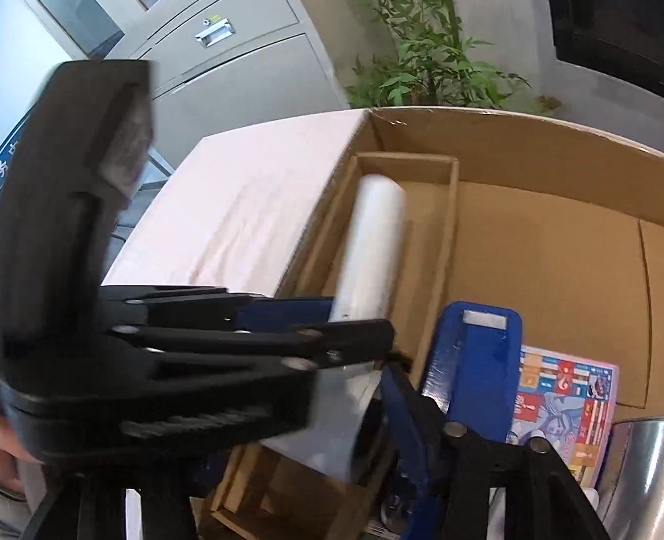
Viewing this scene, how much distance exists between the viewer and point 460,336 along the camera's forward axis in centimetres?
15.3

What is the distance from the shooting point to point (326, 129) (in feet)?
1.334

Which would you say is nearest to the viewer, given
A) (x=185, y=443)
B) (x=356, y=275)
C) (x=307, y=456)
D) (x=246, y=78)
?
(x=185, y=443)

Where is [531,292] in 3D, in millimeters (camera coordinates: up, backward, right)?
(-15, -202, 155)

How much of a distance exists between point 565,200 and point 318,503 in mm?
318

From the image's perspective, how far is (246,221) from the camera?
0.363m

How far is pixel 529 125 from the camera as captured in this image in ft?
0.612

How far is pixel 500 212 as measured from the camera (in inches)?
9.59

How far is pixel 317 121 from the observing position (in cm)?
42.7

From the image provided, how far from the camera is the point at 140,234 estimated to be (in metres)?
0.464

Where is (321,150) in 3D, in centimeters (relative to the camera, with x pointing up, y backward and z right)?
(15.8, -38.3, -1.2)

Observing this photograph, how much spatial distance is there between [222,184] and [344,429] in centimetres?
40.4

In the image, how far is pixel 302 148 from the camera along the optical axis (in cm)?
40.0

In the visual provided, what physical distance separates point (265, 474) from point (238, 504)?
0.029m

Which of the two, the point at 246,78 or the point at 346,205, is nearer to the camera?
the point at 346,205

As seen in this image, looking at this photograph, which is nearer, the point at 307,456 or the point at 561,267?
the point at 307,456

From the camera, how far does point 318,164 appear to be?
0.369m

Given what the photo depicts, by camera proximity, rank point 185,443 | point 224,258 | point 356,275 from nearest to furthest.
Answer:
point 185,443 < point 356,275 < point 224,258

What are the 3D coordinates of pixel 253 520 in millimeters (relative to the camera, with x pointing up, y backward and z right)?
(-158, -141, -47)

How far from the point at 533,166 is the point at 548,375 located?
6.85 inches

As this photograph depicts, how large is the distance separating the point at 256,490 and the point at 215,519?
3.7 centimetres

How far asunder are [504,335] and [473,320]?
21 mm

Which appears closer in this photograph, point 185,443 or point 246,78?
point 185,443
